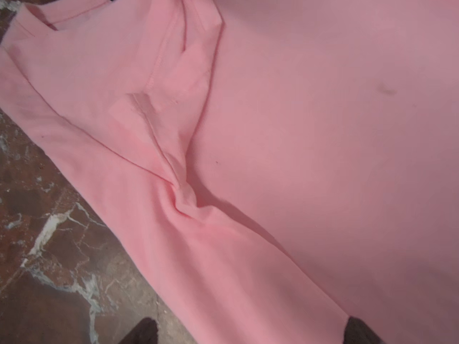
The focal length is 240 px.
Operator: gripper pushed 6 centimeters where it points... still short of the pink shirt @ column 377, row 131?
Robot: Yes
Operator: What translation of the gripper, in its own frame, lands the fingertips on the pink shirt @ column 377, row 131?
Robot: You'd move 10.3 centimeters right, 4.2 centimeters up and 12.5 centimeters forward.
